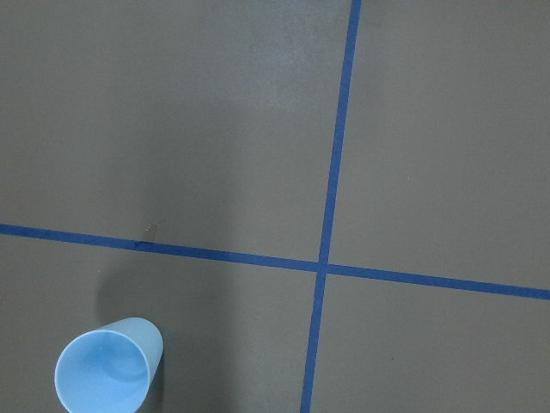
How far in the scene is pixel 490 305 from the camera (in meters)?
0.41

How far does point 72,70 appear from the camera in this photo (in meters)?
0.41

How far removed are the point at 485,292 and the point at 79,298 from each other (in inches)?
16.52

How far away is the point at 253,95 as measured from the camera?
41.2 centimetres

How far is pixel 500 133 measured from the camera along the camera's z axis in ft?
1.37

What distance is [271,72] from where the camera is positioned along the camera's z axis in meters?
0.41

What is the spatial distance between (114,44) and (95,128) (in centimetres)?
9.0

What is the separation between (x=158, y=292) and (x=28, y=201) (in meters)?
0.16

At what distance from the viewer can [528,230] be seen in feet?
1.37

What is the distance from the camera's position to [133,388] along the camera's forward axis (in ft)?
1.25

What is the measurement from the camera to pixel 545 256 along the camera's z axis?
1.367ft

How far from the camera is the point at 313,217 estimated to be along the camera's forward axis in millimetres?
411

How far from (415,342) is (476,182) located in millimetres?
179

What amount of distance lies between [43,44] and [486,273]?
0.52m

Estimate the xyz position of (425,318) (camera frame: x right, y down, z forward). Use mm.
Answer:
(156, 118, 411)

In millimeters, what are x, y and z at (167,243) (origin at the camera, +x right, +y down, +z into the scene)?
(-111, 40, 406)

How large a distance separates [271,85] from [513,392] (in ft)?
1.34

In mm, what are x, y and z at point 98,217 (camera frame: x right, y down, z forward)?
(-180, 12, 405)
